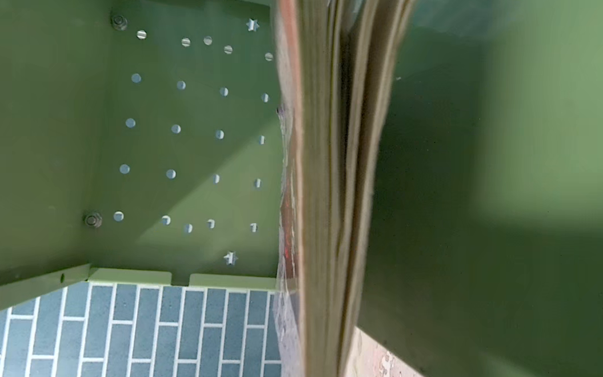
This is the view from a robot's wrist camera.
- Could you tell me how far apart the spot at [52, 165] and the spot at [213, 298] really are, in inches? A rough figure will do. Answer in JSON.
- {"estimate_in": 24}
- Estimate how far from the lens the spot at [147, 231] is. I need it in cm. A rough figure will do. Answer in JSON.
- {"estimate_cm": 27}
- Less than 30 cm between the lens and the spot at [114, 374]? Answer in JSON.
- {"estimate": false}
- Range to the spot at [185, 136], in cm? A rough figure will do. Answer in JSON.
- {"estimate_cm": 28}
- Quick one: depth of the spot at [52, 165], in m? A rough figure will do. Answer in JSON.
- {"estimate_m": 0.20}
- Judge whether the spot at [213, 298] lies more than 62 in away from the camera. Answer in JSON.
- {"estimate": false}
